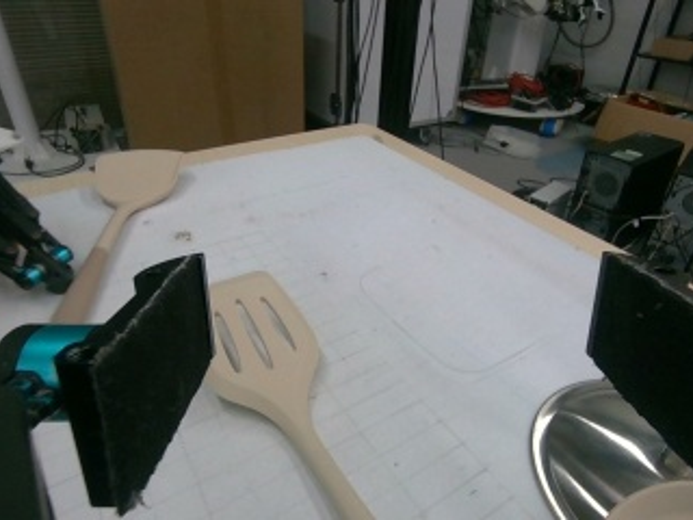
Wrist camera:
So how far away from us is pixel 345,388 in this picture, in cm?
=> Around 31.6 cm.
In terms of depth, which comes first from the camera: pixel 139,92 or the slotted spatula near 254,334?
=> The slotted spatula near 254,334 is closer.
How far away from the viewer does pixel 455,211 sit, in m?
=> 0.537 m or so.
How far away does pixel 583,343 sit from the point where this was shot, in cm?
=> 35.9 cm or so.
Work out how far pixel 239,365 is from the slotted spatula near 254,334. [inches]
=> Estimated: 1.0 in.
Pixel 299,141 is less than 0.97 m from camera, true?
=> yes
